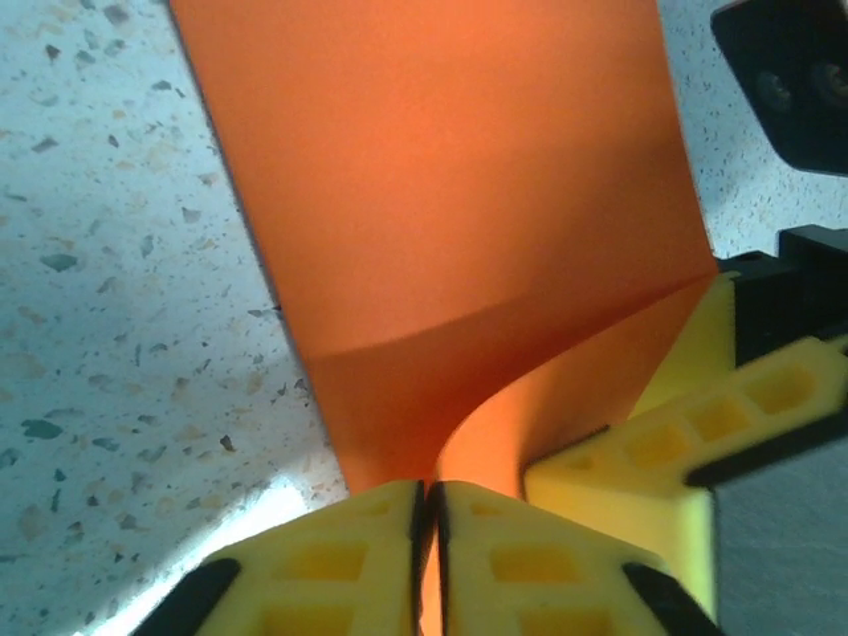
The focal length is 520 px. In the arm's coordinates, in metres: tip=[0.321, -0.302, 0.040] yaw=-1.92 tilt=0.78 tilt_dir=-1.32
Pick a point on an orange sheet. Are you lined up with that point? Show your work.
Orange sheet: pixel (449, 199)
Spot straight below the gripper: (356, 466)
Error right in the picture ≈ 0.023 m
Error up in the picture ≈ 0.060 m
Picture right, in the arm's axes = (cos(yaw), sin(yaw)) = (cos(-1.92), sin(-1.92)) = (-0.342, -0.940)
Picture up, in the arm's axes = (-sin(yaw), cos(yaw)) = (0.940, -0.342)
Move = error right × picture right + error up × picture up = 0.023 × (-0.342, -0.940) + 0.060 × (0.940, -0.342) = (0.049, -0.042) m
New position = tip + move = (0.321, -0.302) + (0.049, -0.042) = (0.370, -0.344) m
Distance to move = √(0.049² + (-0.042)²) = 0.065 m
Lined up (within 0.02 m)? 0.065 ≥ 0.02, so no
